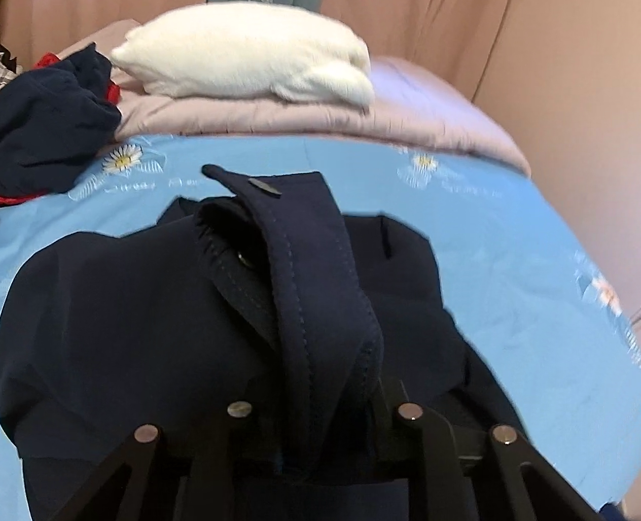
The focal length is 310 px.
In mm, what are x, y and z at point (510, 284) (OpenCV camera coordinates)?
(272, 32, 386)

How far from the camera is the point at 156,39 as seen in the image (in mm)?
410

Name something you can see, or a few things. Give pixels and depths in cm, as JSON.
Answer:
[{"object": "folded pink quilt", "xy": [430, 114], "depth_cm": 63.4}]

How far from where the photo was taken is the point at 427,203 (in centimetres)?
48.3

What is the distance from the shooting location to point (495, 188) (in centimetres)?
57.2

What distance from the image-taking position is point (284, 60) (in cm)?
46.4

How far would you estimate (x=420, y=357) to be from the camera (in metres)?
0.24

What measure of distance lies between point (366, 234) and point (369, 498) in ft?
0.94

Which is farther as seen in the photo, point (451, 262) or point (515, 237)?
point (515, 237)

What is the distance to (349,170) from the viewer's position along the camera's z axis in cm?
50.6

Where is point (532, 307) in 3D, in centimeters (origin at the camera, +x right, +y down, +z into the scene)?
(30.0, 6.4, 36.3)

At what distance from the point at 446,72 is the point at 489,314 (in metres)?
1.26

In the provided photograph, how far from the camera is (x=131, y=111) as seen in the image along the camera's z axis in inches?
17.97

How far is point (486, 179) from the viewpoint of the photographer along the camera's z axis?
59.3 cm

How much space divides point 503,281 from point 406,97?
52.5cm

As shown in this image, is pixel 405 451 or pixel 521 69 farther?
pixel 521 69

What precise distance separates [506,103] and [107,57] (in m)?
1.42

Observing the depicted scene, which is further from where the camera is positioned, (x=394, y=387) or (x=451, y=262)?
(x=451, y=262)
